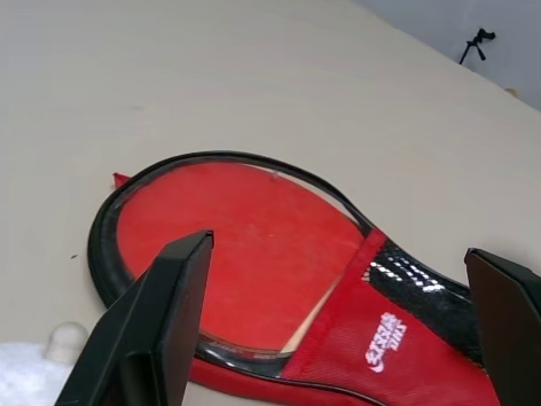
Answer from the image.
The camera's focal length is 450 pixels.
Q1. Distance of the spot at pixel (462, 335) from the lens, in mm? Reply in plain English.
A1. Seen from the camera, the spot at pixel (462, 335) lies at a depth of 256 millimetres.

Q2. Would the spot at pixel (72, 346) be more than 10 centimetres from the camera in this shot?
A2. yep

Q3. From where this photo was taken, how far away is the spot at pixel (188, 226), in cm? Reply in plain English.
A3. In camera coordinates, the spot at pixel (188, 226) has a depth of 28.6 centimetres.

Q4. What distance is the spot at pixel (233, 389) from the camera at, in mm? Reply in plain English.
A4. From the lens, the spot at pixel (233, 389) is about 219 millimetres away.

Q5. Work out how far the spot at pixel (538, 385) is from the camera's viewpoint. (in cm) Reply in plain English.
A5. The spot at pixel (538, 385) has a depth from the camera of 8.2 centimetres.

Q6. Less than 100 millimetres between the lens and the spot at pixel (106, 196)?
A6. nope

